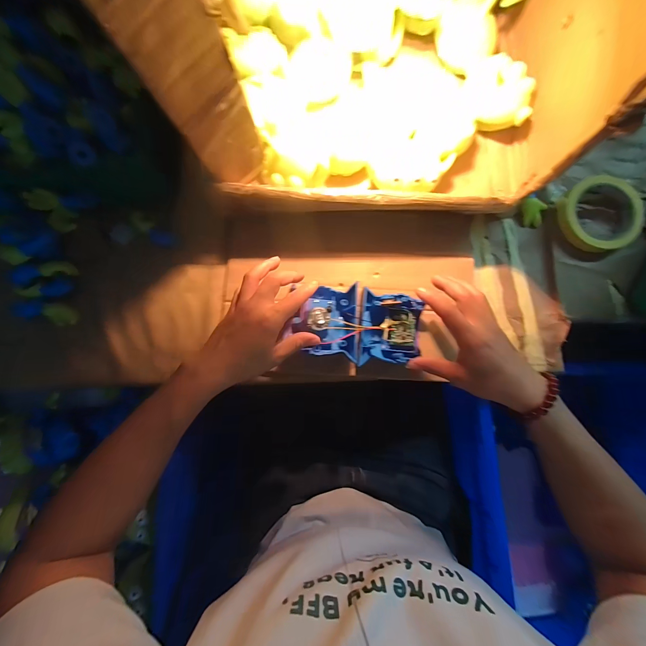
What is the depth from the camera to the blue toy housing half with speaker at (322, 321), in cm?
35.1
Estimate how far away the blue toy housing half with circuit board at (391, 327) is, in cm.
35.3
